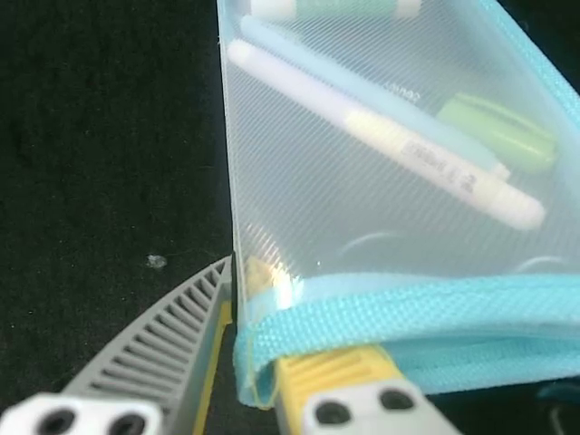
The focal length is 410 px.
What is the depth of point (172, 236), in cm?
25.9
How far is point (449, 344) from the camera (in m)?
0.111
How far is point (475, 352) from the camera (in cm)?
11.3
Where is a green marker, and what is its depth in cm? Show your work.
Location: (498, 131)
Endpoints: (451, 98), (552, 165)
Size in the image = √((552 - 451)² + (165 - 98)²) = 121 px
True size ≈ 5.4 cm
Depth = focal length · true size / size in the image = 410 · 5.4 / 121 = 18.3 cm
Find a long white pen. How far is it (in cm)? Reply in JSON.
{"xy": [390, 146], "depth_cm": 18.1}
